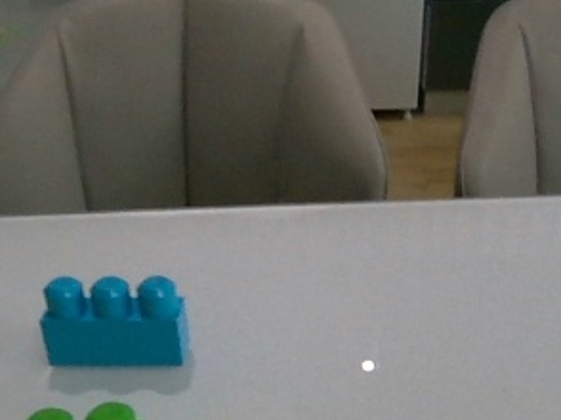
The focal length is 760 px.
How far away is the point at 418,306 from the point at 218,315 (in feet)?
0.516

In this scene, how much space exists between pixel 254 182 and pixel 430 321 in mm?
408

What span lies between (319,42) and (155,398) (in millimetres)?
539

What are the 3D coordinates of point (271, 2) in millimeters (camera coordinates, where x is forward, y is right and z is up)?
(930, -10, 239)

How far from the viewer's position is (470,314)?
0.583 meters

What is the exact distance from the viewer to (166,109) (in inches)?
38.04

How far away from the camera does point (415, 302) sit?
1.976 ft

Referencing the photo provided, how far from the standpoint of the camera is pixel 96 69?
0.956 meters

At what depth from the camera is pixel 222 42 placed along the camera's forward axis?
936 millimetres

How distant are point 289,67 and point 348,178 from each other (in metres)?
0.156

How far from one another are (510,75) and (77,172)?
0.533m

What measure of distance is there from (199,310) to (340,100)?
371 mm

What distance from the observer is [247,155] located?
93.7cm

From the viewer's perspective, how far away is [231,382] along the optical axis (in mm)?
509

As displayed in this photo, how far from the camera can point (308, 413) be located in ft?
1.570

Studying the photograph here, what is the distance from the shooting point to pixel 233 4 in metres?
0.934

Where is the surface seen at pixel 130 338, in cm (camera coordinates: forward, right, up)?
(51.5, -10.2, -8.8)

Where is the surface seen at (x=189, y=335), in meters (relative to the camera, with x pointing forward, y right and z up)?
(0.564, -0.068, -0.094)
